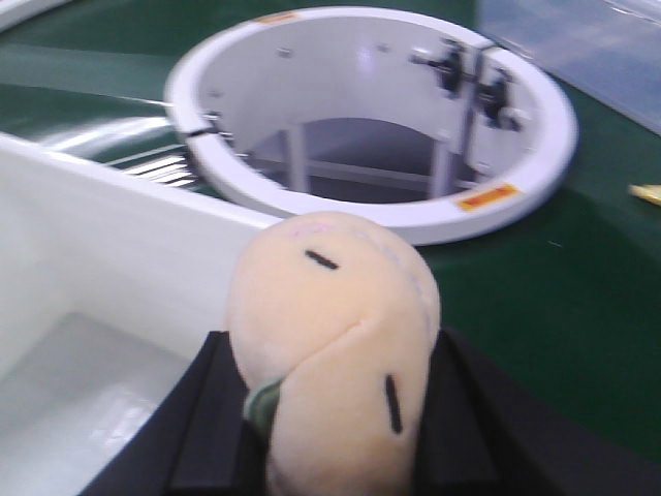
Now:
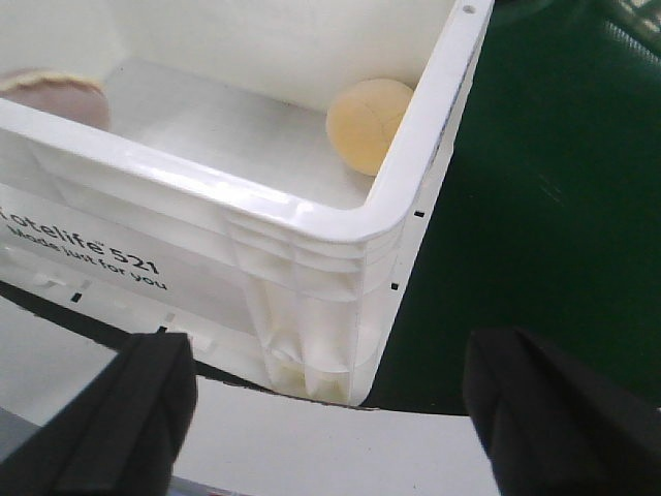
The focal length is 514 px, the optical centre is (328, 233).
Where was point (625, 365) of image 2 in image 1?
out of view
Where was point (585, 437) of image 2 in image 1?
on the gripper
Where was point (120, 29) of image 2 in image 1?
[67, 285]
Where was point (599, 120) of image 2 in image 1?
[574, 411]
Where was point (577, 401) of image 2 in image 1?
on the gripper
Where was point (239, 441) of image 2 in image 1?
out of view
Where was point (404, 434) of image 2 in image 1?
out of view
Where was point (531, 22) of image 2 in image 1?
[500, 271]
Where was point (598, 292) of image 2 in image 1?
out of view
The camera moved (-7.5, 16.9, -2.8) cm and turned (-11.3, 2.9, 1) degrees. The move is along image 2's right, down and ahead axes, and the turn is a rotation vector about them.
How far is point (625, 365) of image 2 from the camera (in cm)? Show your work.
Match in image 1: out of view, so can't triangulate
Depth by eye ≈ 37.0 cm
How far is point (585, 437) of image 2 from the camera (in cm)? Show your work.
Match in image 1: it moves with the camera, so can't triangulate
Depth by eye ≈ 8.1 cm
